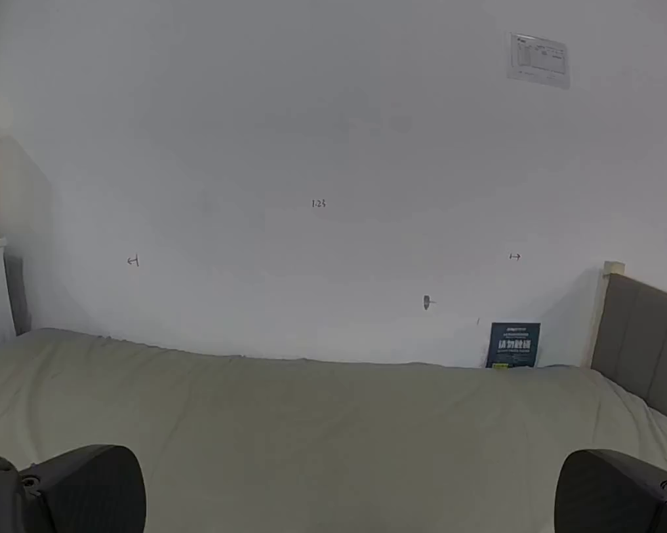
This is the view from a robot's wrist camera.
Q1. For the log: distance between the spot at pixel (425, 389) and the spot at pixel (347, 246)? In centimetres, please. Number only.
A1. 46.5

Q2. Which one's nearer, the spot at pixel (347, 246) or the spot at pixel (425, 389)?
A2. spot at pixel (425, 389)

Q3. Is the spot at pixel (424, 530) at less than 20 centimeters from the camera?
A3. Nope

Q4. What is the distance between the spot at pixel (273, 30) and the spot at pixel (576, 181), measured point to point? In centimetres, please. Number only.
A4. 106.4

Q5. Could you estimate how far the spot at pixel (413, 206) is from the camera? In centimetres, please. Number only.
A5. 106.7

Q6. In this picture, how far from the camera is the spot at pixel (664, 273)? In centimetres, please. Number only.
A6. 101.6

